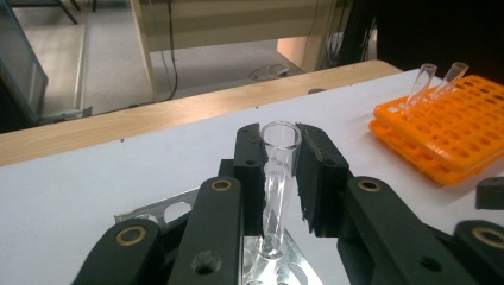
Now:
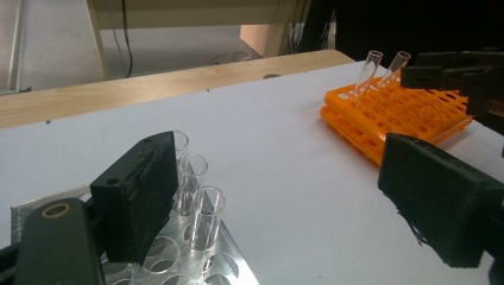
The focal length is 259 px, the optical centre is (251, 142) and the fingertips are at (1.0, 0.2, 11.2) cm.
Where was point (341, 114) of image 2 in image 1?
[392, 128]
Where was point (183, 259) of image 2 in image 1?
[258, 266]
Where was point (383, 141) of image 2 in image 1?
[440, 156]
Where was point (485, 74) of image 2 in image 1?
out of view
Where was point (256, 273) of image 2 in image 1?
[321, 277]
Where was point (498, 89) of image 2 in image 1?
out of view
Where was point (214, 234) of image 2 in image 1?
[279, 242]
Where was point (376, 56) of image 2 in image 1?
[429, 70]
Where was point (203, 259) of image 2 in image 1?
[275, 267]
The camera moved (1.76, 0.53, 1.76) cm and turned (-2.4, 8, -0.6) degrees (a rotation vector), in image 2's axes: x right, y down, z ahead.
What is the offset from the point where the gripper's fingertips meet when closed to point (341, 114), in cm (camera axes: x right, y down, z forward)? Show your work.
In image 1: (392, 128)
Lens distortion: small
Without the rotation = (392, 128) rotated by (2.4, -8, 0.6) degrees = (349, 119)
Parallax in x = 349 - 341 = 8 px, too small to triangulate
Depth by eye ≈ 32.7 cm
Right of the camera = (x - centre x) * depth / focal length = (341 - 251) * 32.7 / 259 = 11.4 cm
Down from the camera = (y - centre y) * depth / focal length = (114 - 142) * 32.7 / 259 = -3.5 cm
Offset = (right, down, depth) - fingertips = (11.4, -3.5, 32.7) - (1.0, 0.2, 11.2) = (10.4, -3.7, 21.5) cm
Would closing now pinch that exact spot? no
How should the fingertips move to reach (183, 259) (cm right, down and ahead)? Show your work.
In image 1: (258, 266)
Lens distortion: small
Without the rotation = (258, 266) rotated by (2.4, -8, 0.6) degrees = (221, 254)
Parallax in x = 221 - 183 = 38 px
Pixels from centre = 221 - 251 = -30 px
Depth = (focal length * move right - pixels from centre * move ahead) / parallax = (259 * 1.76 - (-30) * 1.76) / 38 = (455.84 - (-52.8)) / 38 = 508.64 / 38 = 13.4 cm
Right of the camera = (x - centre x) * depth / focal length = (183 - 251) * 13.4 / 259 = -3.5 cm
Down from the camera = (y - centre y) * depth / focal length = (259 - 142) * 13.4 / 259 = 6.1 cm
Offset = (right, down, depth) - fingertips = (-3.5, 6.1, 13.4) - (1.0, 0.2, 11.2) = (-4.5, 5.9, 2.2) cm
Would closing now pinch that exact spot? no
